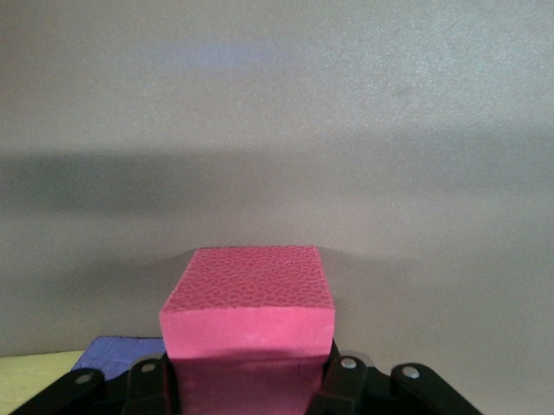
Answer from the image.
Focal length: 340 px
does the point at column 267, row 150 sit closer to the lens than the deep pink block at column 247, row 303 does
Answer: No.
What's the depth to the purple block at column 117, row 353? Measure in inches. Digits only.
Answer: 6.6
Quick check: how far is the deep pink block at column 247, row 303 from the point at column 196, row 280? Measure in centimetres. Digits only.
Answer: 2.8
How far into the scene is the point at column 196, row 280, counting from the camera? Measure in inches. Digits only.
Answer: 4.9
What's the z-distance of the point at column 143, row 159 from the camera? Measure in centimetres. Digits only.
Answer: 15.9
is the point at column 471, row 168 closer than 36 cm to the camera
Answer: Yes.
